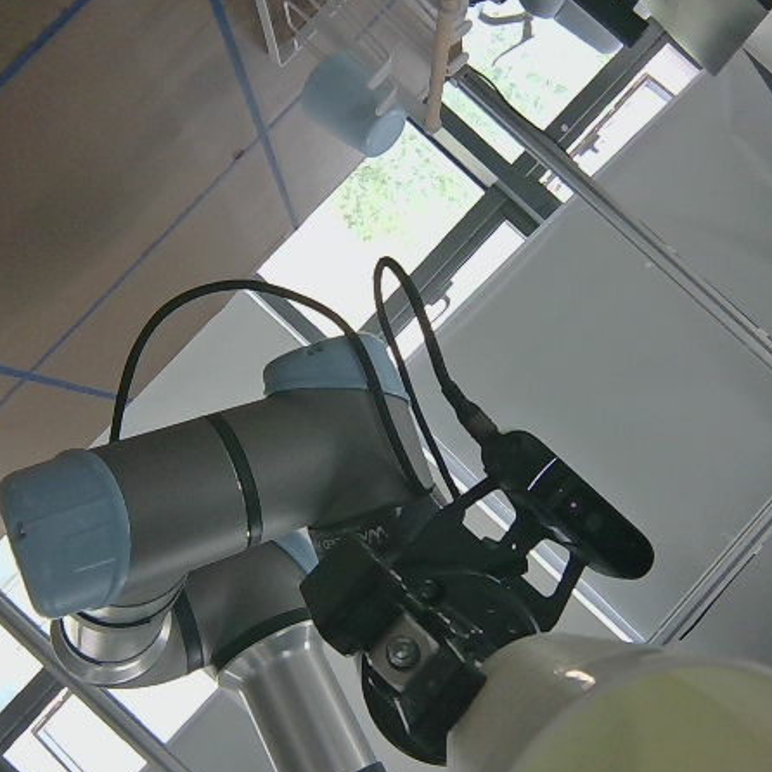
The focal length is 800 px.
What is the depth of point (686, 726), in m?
0.179
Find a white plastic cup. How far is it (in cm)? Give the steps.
Location: (338, 97)
Edges: (312, 71), (396, 141)
Apparent size = sqrt((396 - 312)**2 + (141 - 71)**2) = 109 px
Actual size ~ 10.1 cm
Distance from the camera = focal length * actual size / apparent size = 800 * 10.1 / 109 = 74.1 cm
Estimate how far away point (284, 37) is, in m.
0.825
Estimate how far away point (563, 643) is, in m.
0.221
